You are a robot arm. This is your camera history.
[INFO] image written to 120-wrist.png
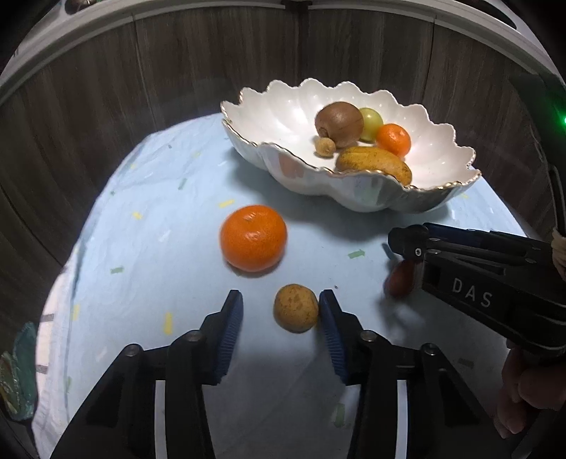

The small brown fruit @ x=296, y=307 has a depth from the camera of 11.2 cm.
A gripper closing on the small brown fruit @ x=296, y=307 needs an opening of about 2.5 cm.
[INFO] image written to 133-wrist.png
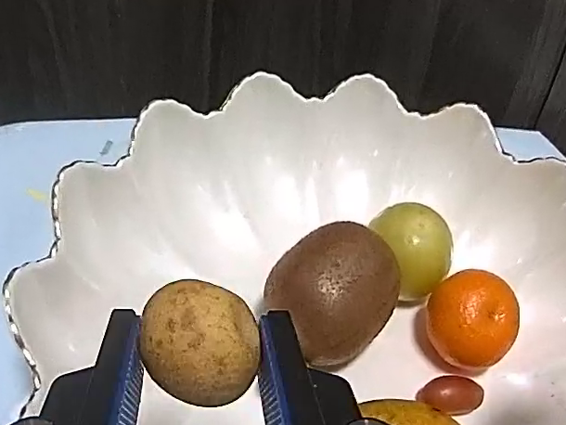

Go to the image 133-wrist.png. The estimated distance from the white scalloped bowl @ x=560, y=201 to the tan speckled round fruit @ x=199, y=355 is 24.8 cm.
